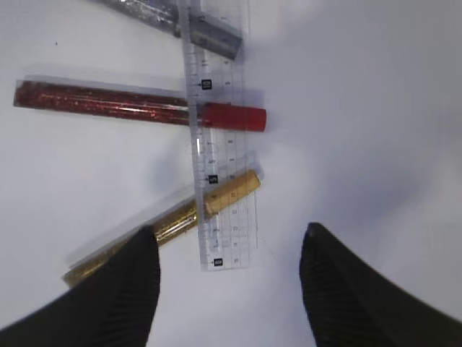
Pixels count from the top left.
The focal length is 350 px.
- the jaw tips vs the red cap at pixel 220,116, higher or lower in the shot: lower
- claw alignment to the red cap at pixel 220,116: 3 millimetres left, then 17 millimetres up
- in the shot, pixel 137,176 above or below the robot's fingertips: above
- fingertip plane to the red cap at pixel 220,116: 81 millimetres
